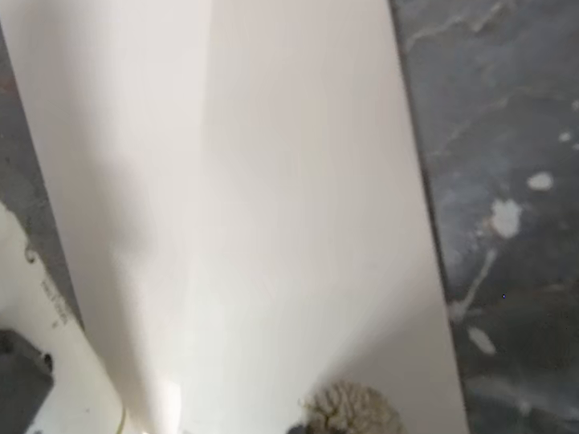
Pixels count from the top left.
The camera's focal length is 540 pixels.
- distance from camera to the cream-white envelope @ column 249, row 81? Tell me briefly.
- Roughly 9.9 centimetres.
- So which is further, the small dark emblem @ column 369, row 418 or the point at column 191, row 308? Answer in a sentence.
- That would be the point at column 191, row 308.
- how far apart the small dark emblem @ column 369, row 418 and the point at column 490, row 279
Answer in a sentence.
- It comes to 3.7 centimetres.
- Is the point at column 491, row 322 further away from the camera than the point at column 343, row 410? Write 1 for yes and 0 for no.
- 0
- camera to the point at column 490, row 279 distance pls
Answer in a sentence.
- It's 8.4 centimetres away.
